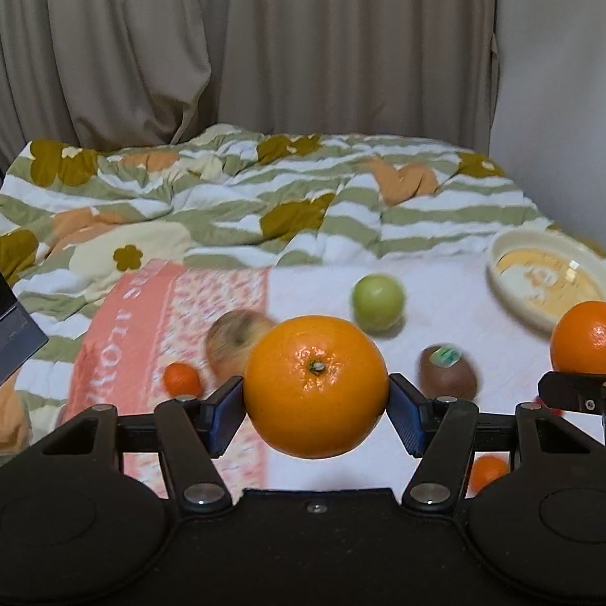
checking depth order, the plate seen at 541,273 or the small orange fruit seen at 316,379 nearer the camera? the small orange fruit
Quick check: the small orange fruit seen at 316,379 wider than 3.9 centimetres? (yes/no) yes
